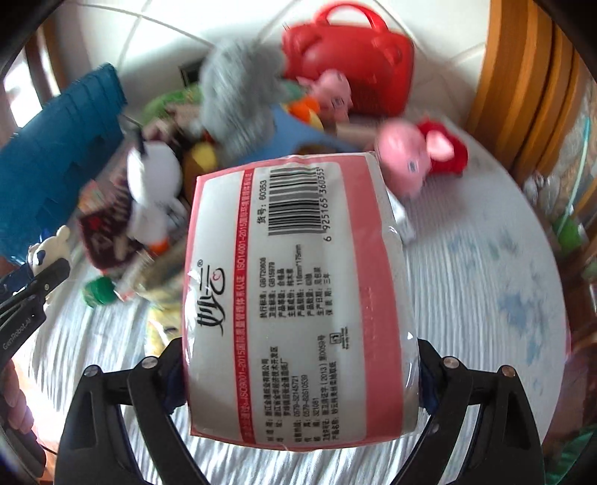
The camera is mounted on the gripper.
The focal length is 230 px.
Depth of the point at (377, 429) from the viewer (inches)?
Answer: The point at (377, 429) sits 2.3 inches from the camera.
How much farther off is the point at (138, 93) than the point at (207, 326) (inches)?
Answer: Subtracting the depth of the point at (207, 326) from that of the point at (138, 93) gives 18.3 inches.
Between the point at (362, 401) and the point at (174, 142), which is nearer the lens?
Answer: Comparing how far the point at (174, 142) and the point at (362, 401) are from the camera, the nearer is the point at (362, 401).
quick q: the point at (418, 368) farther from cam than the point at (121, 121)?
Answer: no
